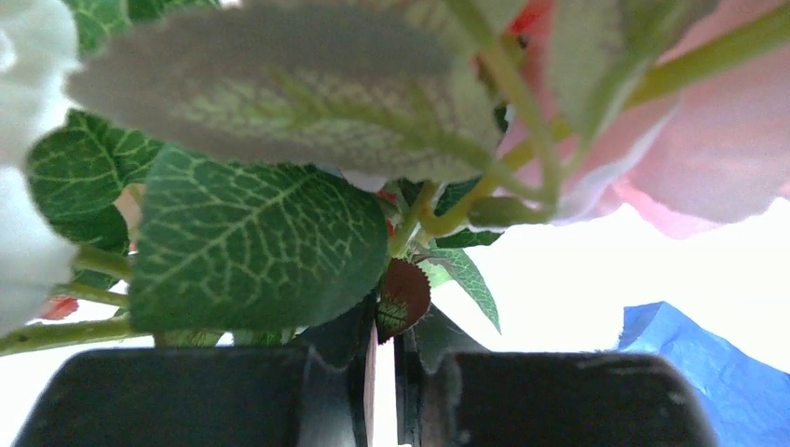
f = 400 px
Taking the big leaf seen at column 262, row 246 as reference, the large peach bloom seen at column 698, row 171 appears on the right side in the photo.
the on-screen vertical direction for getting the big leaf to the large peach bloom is up
